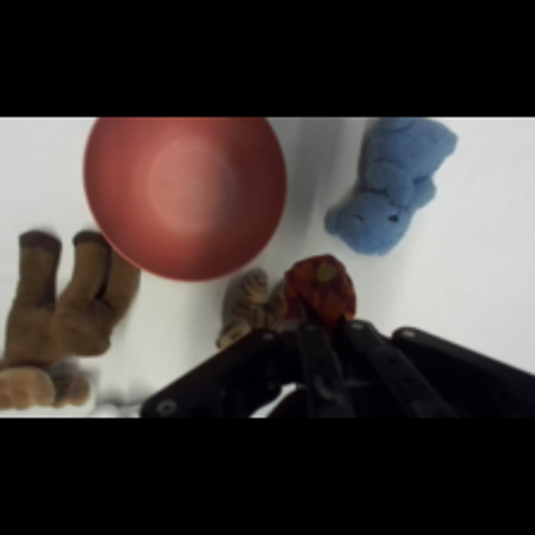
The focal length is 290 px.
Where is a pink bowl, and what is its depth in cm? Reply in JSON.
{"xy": [177, 197], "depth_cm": 31.3}
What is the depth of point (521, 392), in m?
0.086
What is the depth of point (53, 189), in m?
0.302
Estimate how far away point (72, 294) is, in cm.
27.6
